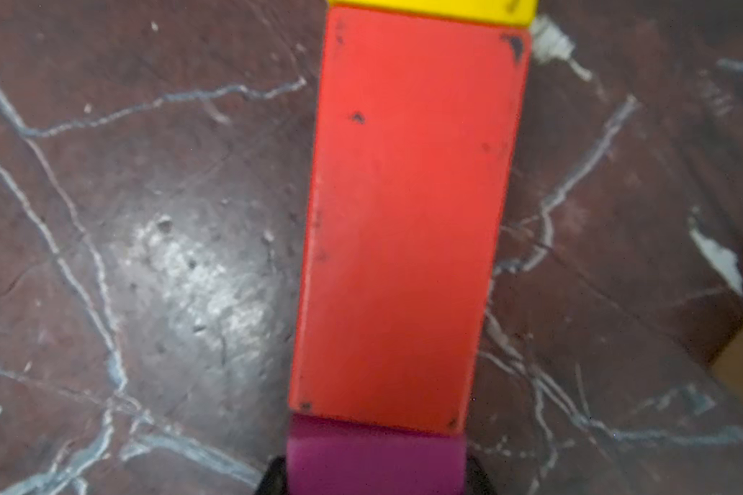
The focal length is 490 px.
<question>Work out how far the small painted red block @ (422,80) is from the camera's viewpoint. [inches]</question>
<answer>2.7 in</answer>
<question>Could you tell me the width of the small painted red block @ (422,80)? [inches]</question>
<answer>1.1 in</answer>
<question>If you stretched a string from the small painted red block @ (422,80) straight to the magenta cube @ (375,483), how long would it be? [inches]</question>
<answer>2.4 in</answer>
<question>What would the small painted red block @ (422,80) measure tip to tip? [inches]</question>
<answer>2.3 in</answer>
